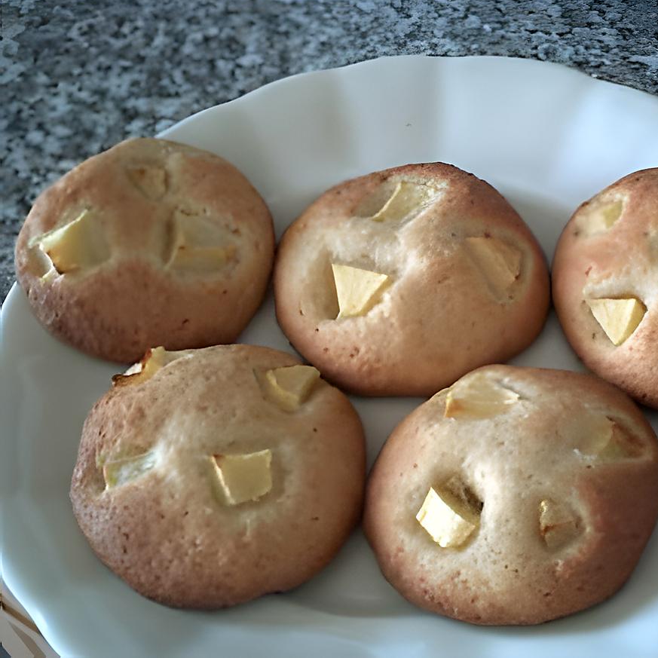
In the real world, the longest dimension of the diced apple piece at (478, 399) is about 19 mm.
Along the camera's viewing axis, the diced apple piece at (478, 399) is 341 mm out.
The cookie at (515, 496) appears at a camera distance of 321 mm.
